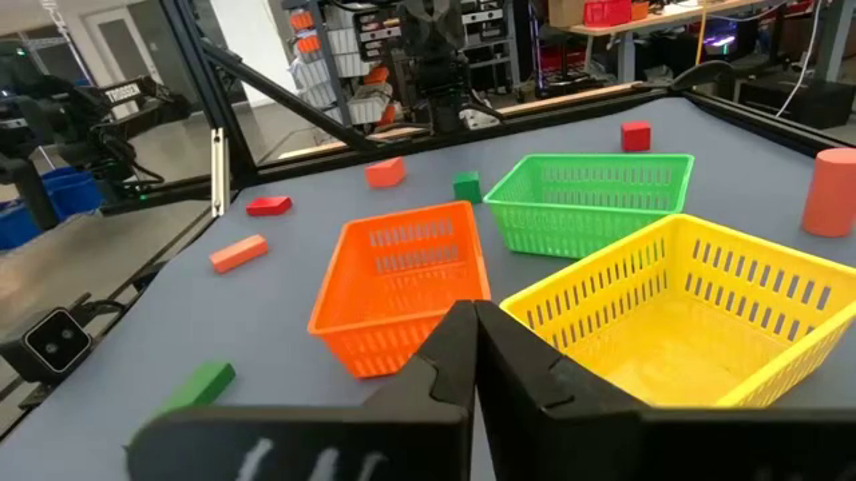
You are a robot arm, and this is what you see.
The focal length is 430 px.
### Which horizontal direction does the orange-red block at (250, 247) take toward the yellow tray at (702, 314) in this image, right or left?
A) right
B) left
A

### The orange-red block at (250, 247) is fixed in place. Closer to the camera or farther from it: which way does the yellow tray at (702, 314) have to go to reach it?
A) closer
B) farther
B

